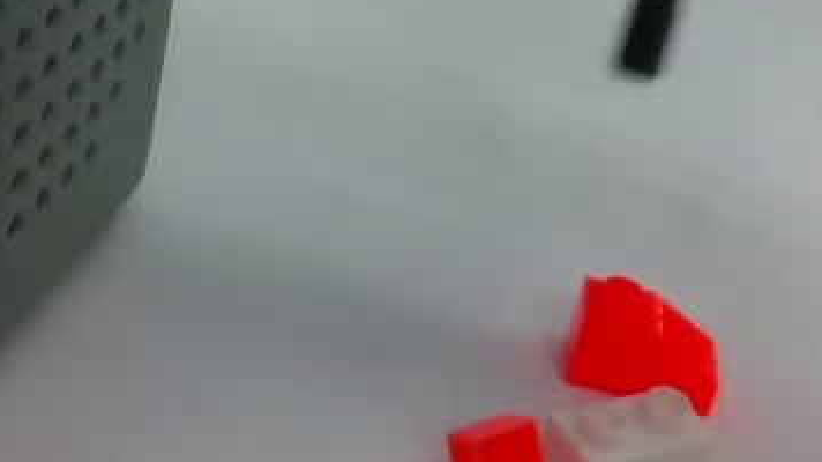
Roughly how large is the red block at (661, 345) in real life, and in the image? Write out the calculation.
Real size ≈ 3.1 cm
Edge pixels: (573, 328), (716, 357)
Apparent size = √((716 - 573)² + (357 - 328)²) = 146 px
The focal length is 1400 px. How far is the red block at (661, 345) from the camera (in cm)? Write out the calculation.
Depth = focal length · real size / apparent size = 1400 · 3.1 / 146 = 29.7 cm
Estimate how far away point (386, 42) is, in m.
0.445
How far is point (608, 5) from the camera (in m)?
0.492
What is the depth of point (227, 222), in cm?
34.8
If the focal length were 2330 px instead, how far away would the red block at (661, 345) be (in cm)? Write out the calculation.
Depth = focal length · real size / apparent size = 2330 · 3.1 / 146 = 49.5 cm
